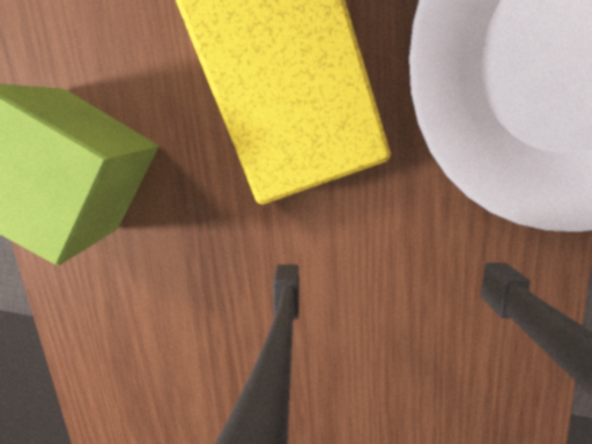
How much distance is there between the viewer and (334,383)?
226mm

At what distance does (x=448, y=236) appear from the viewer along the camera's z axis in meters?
0.198

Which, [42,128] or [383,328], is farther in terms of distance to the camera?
[383,328]

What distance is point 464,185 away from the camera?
17.4cm

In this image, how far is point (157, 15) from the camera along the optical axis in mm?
176

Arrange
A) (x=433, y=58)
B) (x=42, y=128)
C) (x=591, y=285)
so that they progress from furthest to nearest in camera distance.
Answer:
(x=591, y=285)
(x=433, y=58)
(x=42, y=128)

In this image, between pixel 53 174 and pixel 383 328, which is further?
pixel 383 328

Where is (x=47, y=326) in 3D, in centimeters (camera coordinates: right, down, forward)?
(-14.2, 6.0, 22.4)

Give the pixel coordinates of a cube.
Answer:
(64, 170)

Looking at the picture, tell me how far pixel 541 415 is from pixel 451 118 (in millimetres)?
182

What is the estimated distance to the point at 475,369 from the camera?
8.63 inches

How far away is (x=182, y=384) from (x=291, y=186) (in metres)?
0.143

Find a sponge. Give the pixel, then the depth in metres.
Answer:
(288, 89), 0.159 metres

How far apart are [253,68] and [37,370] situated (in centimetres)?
124.4

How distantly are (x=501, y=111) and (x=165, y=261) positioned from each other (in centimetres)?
18.0

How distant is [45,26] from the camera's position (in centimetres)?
17.9

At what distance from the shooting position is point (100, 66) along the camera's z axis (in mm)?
183

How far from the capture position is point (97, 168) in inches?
5.68

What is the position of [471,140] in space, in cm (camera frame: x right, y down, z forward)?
(7.8, -3.6, 17.3)
